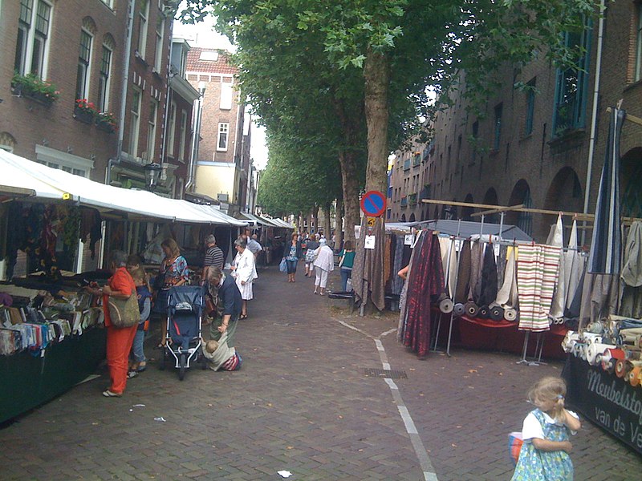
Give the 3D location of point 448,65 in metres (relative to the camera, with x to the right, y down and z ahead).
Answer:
(3.66, -5.04, 18.17)

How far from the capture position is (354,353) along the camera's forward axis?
10.7 m

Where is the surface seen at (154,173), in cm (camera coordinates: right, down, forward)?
(-524, -211, 1989)

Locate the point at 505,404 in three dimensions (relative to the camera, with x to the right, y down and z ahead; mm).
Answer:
(2322, 2069, 7969)

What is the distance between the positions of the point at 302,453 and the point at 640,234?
227 inches

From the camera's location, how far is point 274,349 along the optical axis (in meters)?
10.5

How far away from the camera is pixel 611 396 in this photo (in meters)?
6.74

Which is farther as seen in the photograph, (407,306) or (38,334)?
(407,306)

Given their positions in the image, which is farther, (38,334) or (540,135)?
(540,135)

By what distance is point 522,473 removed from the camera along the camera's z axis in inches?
155

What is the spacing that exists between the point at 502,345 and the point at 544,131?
985cm

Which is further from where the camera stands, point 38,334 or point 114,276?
point 114,276

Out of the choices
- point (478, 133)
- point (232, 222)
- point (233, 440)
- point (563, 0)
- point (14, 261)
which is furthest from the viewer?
point (478, 133)

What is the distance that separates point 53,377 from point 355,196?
18.1 meters

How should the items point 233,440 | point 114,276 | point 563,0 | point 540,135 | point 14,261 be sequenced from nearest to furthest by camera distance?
point 233,440
point 114,276
point 14,261
point 563,0
point 540,135

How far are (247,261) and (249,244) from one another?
724 centimetres

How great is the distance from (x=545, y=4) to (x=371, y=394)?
9.53 m

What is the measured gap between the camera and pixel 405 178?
50.3 m

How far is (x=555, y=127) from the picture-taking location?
18125 millimetres

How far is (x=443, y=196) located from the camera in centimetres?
3356

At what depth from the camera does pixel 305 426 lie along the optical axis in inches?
256

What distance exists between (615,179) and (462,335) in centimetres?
520

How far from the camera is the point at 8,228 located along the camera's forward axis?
346 inches
